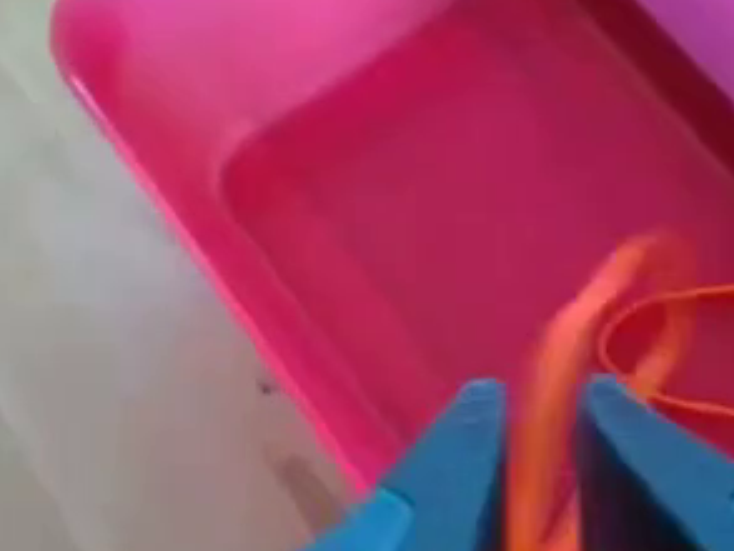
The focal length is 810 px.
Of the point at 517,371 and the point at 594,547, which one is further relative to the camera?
the point at 517,371

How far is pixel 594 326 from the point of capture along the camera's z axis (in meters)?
0.189

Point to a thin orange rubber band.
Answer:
[562,396]

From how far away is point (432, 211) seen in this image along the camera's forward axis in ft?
0.663

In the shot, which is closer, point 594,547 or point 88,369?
point 594,547

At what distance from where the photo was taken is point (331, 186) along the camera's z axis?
207mm

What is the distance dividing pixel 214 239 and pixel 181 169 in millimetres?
18

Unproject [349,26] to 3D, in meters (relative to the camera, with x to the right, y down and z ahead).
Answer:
(-0.004, -0.061, 0.202)

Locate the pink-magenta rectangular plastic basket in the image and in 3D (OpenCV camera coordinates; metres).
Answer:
(281, 48), at (-0.019, -0.053, 0.194)

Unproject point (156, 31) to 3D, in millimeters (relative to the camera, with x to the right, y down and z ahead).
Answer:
(-41, -48, 166)

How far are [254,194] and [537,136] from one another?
0.073m

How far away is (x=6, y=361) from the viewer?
8.01 inches

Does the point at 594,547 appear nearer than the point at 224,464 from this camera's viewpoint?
Yes

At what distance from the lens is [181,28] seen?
0.559 feet

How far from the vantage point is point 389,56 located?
8.43 inches

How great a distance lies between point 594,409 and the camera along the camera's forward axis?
91mm

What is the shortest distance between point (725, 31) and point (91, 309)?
16.2cm

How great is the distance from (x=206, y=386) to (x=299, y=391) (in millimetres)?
74

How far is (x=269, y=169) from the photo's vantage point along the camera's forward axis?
0.687 ft
